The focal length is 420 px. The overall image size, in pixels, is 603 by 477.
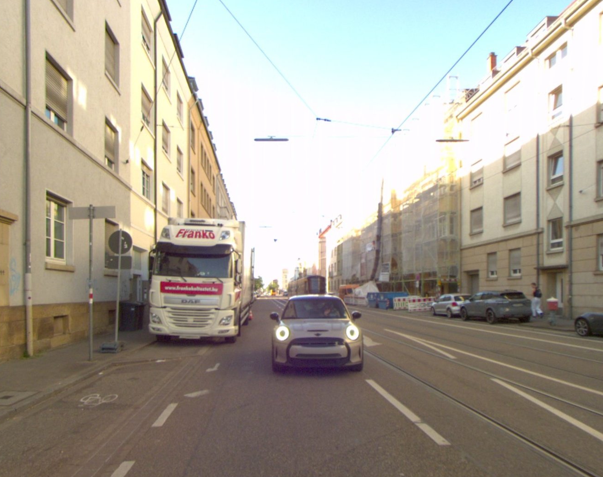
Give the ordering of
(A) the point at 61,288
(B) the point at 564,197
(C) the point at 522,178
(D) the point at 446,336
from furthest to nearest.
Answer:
(C) the point at 522,178, (B) the point at 564,197, (D) the point at 446,336, (A) the point at 61,288

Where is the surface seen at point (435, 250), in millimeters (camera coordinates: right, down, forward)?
(9898, 1081, 31956)

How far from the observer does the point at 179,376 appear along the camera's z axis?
26.1 feet

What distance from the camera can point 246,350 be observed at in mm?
11332

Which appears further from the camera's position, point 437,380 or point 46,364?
point 46,364

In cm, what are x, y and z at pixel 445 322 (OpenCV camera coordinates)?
(737, 443, 2157)

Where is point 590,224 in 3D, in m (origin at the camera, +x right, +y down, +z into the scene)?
(12.95, -0.51, 19.78)

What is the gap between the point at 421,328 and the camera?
17.6 metres

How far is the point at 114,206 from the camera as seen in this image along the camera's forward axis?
14.5m

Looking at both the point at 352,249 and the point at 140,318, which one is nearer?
the point at 140,318

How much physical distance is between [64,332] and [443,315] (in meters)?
22.9

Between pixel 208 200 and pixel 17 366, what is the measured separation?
32.1 m

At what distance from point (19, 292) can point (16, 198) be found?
199cm

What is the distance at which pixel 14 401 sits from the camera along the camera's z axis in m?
5.64

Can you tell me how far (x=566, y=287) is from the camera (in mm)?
20925

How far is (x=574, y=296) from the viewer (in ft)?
66.8

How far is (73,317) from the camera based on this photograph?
10.9 m

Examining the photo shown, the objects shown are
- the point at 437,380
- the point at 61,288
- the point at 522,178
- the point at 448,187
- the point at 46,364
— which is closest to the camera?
the point at 437,380

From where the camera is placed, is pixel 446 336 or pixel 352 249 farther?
pixel 352 249

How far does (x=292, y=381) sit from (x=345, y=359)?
1.11 m

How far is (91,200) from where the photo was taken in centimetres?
1262

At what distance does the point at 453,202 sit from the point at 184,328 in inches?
1050

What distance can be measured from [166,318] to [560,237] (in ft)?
70.4
